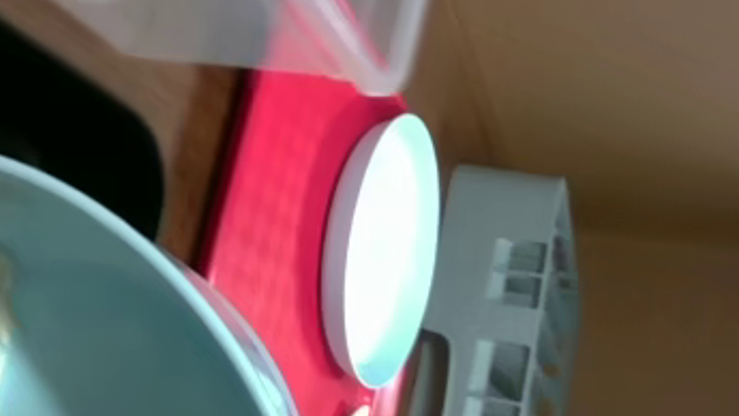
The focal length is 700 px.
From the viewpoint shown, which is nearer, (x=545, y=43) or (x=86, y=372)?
(x=86, y=372)

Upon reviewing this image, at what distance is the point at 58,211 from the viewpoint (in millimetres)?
111

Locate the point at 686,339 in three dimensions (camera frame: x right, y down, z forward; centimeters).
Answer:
(44.5, 18.7, 99.5)

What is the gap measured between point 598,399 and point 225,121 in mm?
856

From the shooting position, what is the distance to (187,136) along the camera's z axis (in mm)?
281

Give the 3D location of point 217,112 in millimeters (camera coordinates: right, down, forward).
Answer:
(-66, -41, 299)

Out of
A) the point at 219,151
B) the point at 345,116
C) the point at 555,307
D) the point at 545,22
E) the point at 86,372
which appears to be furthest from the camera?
the point at 555,307

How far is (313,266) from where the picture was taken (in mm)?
396

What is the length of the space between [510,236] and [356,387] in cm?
23.1

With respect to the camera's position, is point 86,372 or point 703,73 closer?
point 86,372

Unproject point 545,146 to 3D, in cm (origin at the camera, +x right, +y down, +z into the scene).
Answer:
(21.0, -7.2, 86.2)

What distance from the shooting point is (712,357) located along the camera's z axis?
97.8cm

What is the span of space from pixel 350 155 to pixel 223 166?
0.135m

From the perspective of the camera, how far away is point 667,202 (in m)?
0.933

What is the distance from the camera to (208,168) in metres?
0.297

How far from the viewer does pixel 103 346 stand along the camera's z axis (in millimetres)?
130

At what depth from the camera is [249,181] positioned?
0.323 metres

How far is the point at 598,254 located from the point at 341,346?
29.17 inches

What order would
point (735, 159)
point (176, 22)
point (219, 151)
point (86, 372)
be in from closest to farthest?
point (86, 372) → point (176, 22) → point (219, 151) → point (735, 159)

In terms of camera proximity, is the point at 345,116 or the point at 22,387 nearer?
the point at 22,387

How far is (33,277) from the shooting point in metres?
0.130

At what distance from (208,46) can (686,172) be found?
765mm
